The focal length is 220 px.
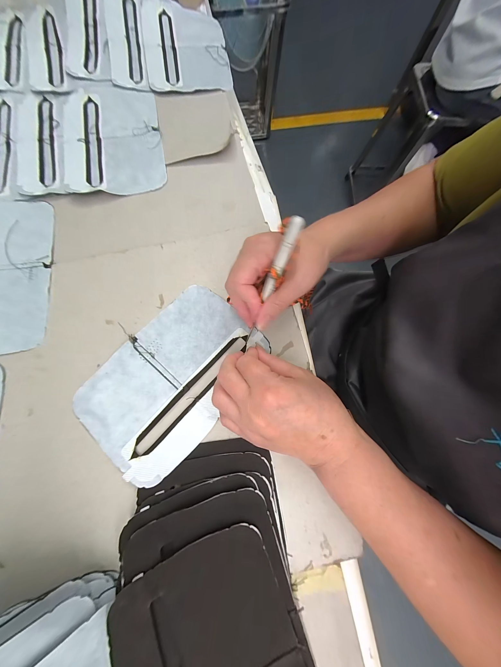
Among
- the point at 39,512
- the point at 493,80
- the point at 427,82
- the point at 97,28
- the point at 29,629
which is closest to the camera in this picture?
the point at 29,629

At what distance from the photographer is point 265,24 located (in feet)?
3.359

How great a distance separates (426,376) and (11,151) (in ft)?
1.913

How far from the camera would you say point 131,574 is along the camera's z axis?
0.593ft

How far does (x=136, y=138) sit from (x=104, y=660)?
1.813 feet

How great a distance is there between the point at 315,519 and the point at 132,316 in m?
0.284

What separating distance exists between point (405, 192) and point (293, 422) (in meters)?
0.295

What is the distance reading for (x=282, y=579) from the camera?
18.9 centimetres

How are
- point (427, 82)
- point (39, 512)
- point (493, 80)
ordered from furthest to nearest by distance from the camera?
point (427, 82) → point (493, 80) → point (39, 512)

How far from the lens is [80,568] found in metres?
0.195

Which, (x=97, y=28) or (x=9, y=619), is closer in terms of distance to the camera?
(x=9, y=619)

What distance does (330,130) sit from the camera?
1.405 metres

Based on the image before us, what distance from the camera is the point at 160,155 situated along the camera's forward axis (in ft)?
1.001

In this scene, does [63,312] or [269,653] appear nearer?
[269,653]

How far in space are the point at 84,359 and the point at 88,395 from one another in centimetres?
4.0

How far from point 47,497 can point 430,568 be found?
1.088ft

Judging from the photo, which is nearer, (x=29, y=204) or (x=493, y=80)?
(x=29, y=204)

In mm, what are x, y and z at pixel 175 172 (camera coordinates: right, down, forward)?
(-104, -223, 302)

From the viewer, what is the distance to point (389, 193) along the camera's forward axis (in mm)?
262

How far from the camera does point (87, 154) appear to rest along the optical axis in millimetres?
309

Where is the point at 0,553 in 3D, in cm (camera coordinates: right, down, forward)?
(-23.5, 20.6, 20.4)

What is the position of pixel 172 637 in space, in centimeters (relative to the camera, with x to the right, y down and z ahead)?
(-6.1, 23.9, 17.1)

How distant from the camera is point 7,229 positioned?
276mm
